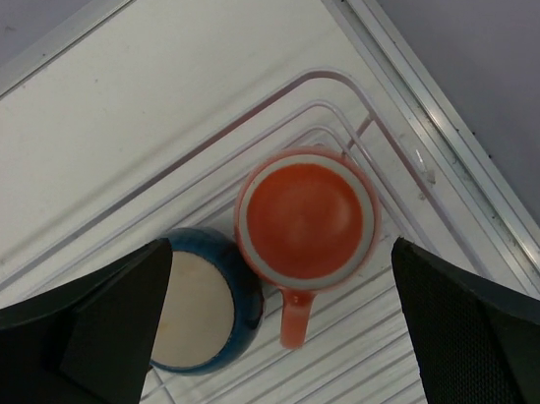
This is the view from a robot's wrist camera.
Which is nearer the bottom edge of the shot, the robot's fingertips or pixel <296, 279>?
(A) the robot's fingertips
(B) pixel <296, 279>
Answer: B
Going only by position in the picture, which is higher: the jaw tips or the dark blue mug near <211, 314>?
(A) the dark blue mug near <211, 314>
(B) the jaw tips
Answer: B
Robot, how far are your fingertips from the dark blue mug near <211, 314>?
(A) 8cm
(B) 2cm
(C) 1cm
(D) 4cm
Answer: A
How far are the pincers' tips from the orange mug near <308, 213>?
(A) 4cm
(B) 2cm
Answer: B
